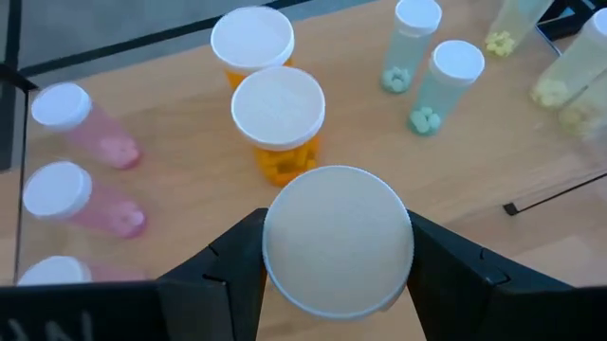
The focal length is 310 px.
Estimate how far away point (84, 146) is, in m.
0.184
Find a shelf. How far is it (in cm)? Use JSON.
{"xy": [190, 175], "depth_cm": 21.0}
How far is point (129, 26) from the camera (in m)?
1.691
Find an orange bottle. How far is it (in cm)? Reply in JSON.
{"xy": [338, 240], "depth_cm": 9.1}
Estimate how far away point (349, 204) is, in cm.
9.5
